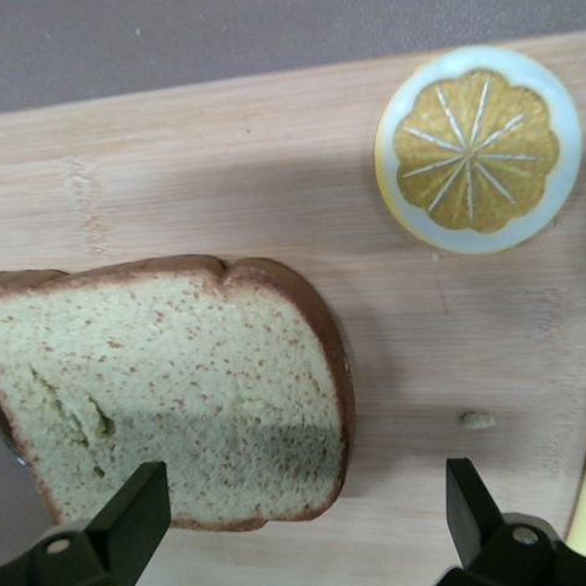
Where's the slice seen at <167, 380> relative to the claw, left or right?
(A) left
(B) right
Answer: (A)
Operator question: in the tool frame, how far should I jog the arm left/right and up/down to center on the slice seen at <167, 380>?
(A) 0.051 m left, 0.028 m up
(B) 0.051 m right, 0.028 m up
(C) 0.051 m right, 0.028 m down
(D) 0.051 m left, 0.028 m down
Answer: (A)
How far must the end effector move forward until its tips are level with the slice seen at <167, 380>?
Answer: 0.011 m
